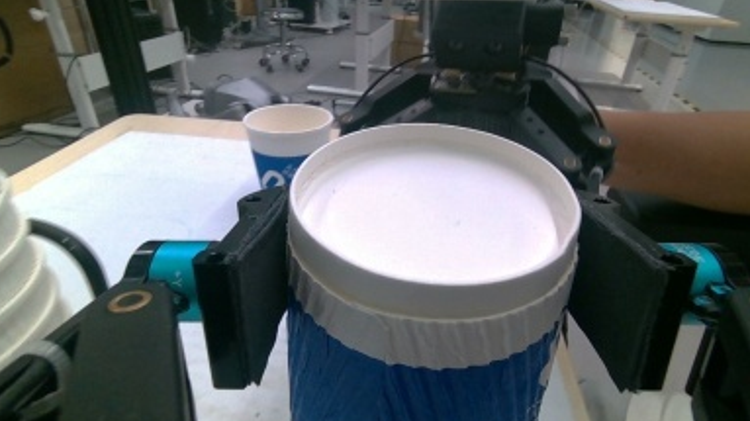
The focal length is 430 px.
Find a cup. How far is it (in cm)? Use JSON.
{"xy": [279, 147], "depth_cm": 36.3}
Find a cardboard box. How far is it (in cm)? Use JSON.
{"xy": [16, 79], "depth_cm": 199.1}
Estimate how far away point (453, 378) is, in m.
0.076
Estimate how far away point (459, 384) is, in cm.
7.6
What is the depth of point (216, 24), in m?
3.559
